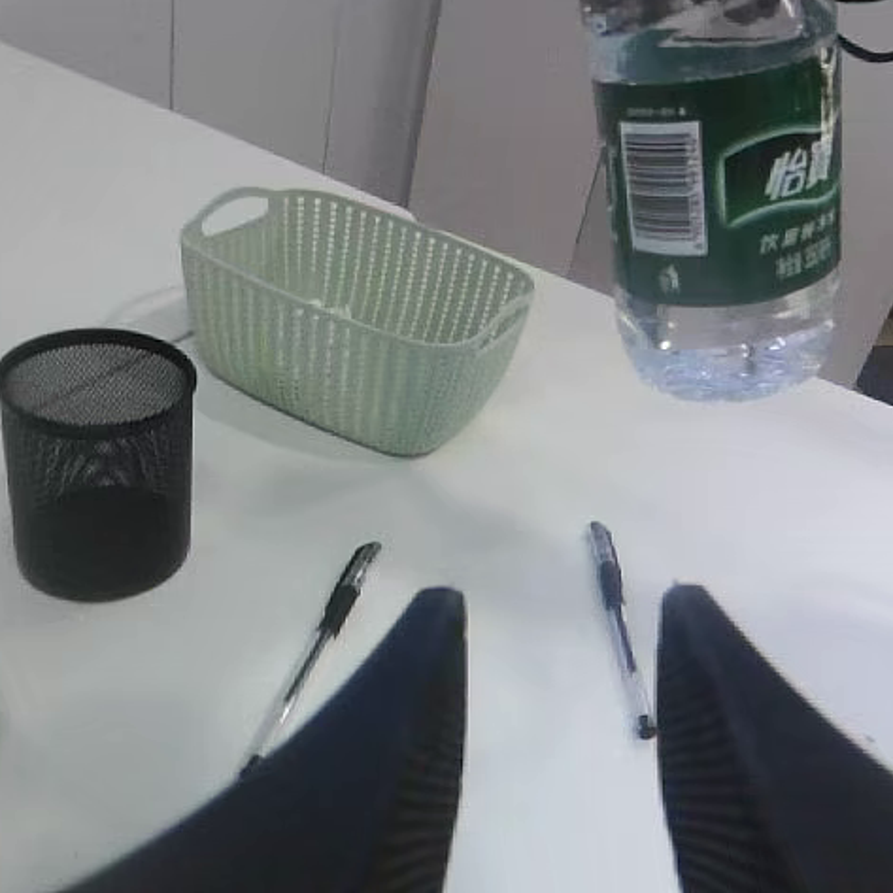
Input: Is a right pan the correct fix for the bottle at pixel column 716, row 80 being off-centre?
Output: yes
Input: Should someone behind the camera, looking the same way, grab the bottle at pixel column 716, row 80 with their right or left hand if they want to reach across their body?
Output: left
